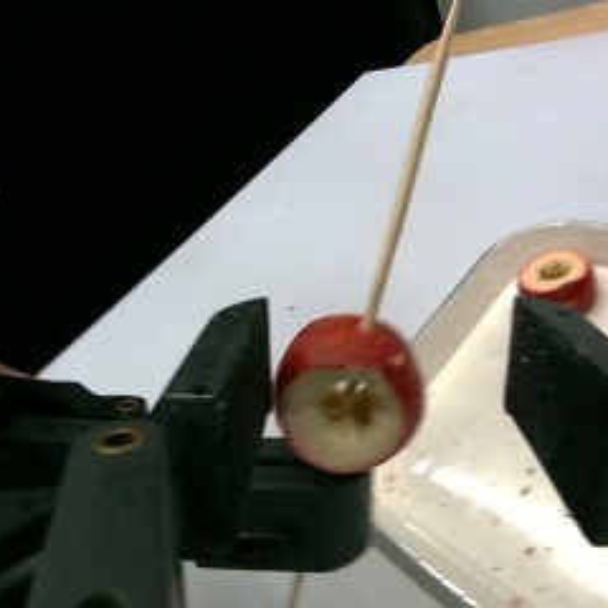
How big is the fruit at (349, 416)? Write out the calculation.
Physical span: about 3.1 cm
Opposite edges: (349, 315), (349, 472)
Apparent span = 472 - 315 = 157 px
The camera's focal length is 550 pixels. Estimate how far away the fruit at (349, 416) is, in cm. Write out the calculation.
Depth = focal length * physical span / apparent span = 550 * 3.1 / 157 = 10.9 cm
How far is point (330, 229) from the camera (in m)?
0.39
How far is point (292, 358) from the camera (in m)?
0.10
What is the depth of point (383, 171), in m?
0.41
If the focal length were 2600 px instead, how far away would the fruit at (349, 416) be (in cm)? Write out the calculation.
Depth = focal length * physical span / apparent span = 2600 * 3.1 / 157 = 51.3 cm
